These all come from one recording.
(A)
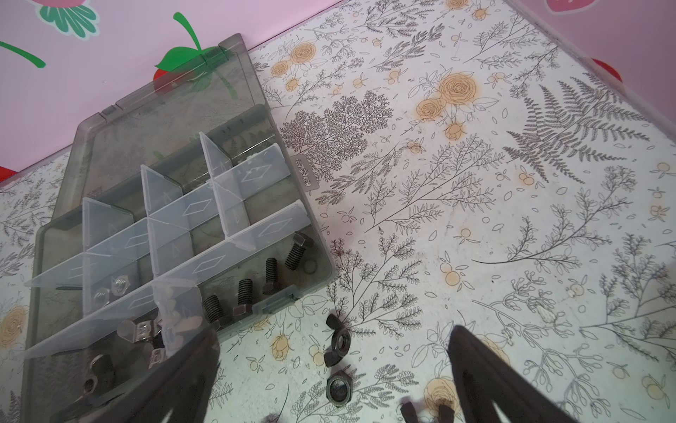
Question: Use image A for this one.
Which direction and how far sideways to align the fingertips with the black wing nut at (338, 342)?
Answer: Right 0.005 metres

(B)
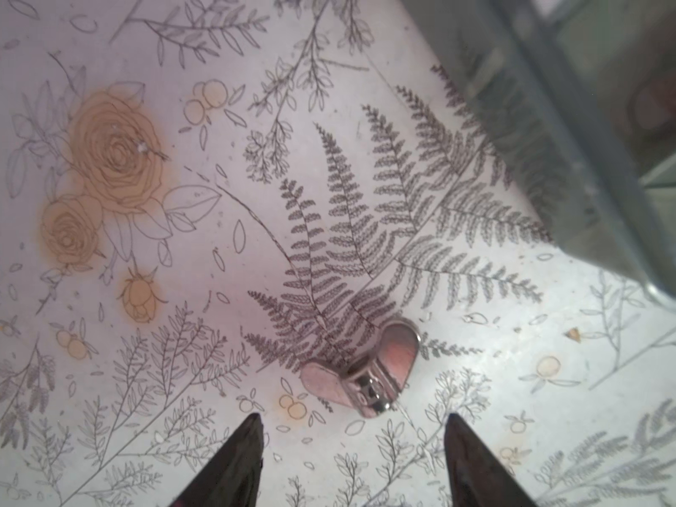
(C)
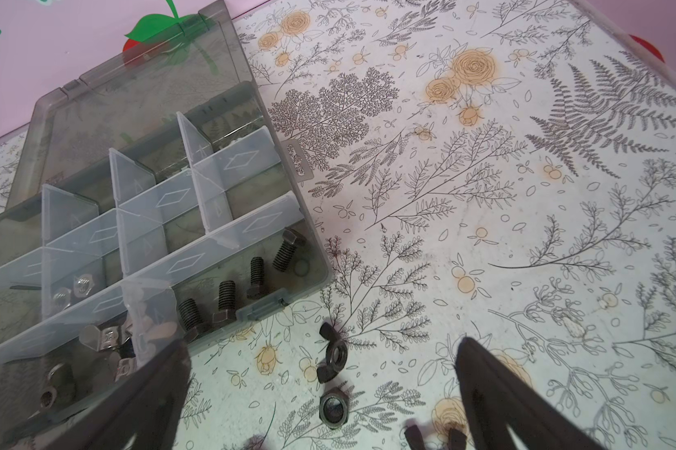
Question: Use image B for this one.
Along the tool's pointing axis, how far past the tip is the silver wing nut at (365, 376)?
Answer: 0.021 metres

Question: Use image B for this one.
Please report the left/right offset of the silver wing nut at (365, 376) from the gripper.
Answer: Right 0.005 metres

